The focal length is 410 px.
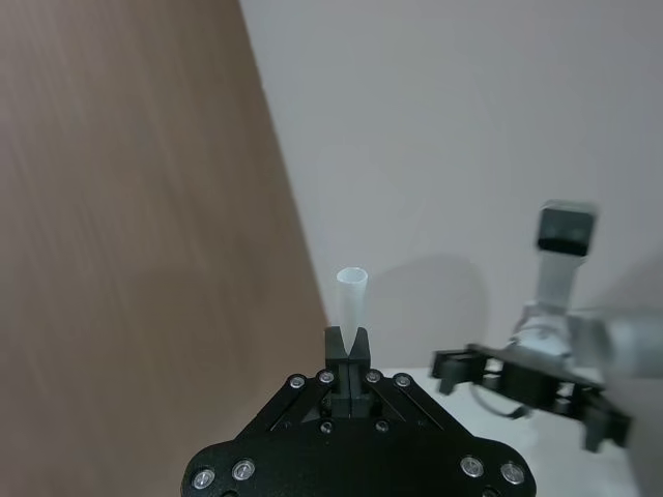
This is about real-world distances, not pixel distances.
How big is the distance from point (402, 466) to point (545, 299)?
0.309 m

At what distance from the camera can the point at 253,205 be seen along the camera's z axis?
2.438 feet

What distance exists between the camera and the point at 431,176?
758mm

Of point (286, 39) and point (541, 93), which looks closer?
point (541, 93)

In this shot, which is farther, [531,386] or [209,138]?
[209,138]

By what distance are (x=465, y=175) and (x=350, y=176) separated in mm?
219

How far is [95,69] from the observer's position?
50.7cm

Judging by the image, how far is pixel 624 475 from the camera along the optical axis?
0.476m

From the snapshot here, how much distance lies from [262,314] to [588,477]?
51.6cm

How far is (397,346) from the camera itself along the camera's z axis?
88.0 centimetres

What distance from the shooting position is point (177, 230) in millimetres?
585

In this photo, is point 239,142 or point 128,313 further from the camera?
point 239,142

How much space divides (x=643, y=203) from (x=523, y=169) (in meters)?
0.190

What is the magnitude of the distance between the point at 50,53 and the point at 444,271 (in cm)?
69.4

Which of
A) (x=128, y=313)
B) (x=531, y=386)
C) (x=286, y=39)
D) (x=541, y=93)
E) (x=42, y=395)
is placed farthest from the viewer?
(x=286, y=39)

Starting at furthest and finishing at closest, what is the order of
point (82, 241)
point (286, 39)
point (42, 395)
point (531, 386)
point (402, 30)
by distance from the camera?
point (286, 39)
point (402, 30)
point (82, 241)
point (42, 395)
point (531, 386)

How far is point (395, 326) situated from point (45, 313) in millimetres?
634

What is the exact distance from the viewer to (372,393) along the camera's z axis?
0.511ft

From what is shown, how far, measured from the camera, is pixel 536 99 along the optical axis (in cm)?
66.2

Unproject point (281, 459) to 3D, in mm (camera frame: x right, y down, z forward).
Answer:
(-15, 66, 127)

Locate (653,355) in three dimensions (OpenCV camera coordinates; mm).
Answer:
(322, 105, 403)

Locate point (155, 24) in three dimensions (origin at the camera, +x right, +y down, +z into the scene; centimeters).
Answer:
(-25.9, -33.6, 60.0)

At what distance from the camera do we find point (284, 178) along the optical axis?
2.776 feet
